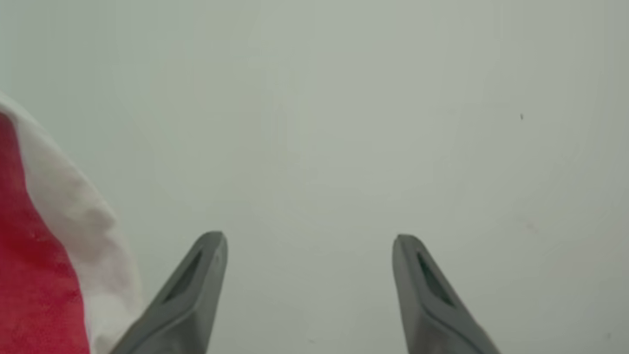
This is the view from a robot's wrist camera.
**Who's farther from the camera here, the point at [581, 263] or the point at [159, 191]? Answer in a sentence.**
I think the point at [159, 191].

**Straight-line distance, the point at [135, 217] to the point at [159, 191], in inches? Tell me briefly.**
Roughly 3.0 inches in a straight line.

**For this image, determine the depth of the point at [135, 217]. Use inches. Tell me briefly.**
31.6 inches.

